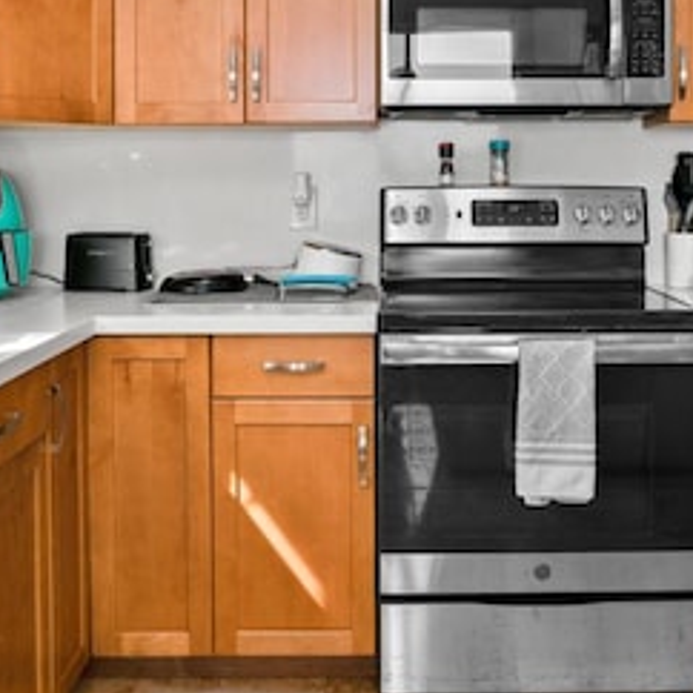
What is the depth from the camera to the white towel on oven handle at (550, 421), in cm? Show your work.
Edges: (555, 338), (554, 504)
Physical size across the line of sight ~ 36.3 cm
Size in the image = sqrt((555 - 554)**2 + (504 - 338)**2) = 166 px
Focal length ~ 1250 px
Depth = focal length * physical size / size in the image = 1250 * 36.3 / 166 = 273.3 cm
